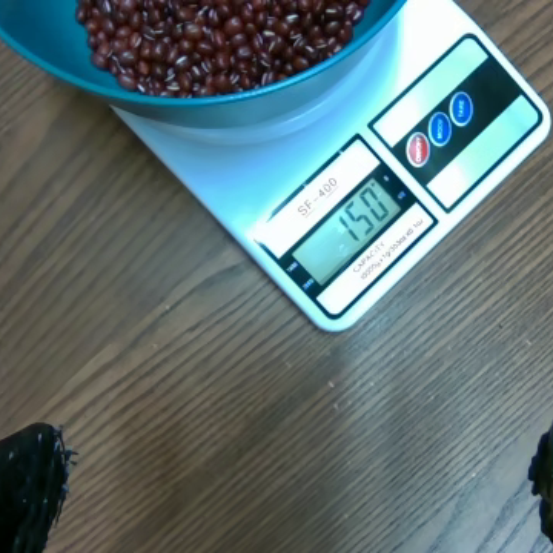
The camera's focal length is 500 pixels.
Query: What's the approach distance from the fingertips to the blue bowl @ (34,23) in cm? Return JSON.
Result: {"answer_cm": 13.1}
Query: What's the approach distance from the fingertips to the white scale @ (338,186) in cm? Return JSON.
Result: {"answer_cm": 15.2}
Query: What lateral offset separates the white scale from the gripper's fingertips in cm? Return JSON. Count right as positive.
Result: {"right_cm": 1.4}
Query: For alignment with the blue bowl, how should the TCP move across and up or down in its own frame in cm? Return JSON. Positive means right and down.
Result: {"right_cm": -9.9, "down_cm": -7.6}
